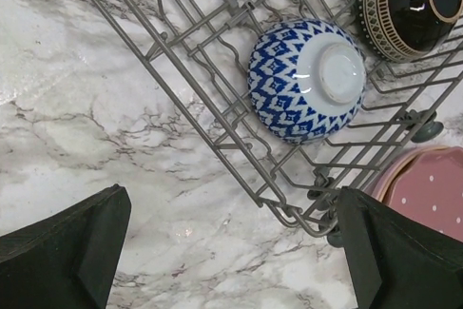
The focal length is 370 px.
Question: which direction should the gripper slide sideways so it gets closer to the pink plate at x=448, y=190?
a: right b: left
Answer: a

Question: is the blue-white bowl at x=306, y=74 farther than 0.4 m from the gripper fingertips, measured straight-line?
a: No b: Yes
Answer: a

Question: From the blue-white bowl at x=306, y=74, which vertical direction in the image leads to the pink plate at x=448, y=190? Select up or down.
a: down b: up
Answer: a

